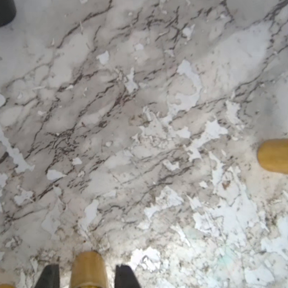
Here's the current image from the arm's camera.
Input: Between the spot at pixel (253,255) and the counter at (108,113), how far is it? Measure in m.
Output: I'd say 0.11 metres.
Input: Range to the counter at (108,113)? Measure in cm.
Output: I'd say 13 centimetres.
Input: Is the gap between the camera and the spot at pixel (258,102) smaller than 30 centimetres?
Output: yes
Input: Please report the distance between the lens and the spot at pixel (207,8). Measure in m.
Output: That's 0.15 metres.
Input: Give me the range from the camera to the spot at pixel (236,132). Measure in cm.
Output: That's 15 centimetres.
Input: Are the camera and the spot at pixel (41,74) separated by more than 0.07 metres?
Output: yes
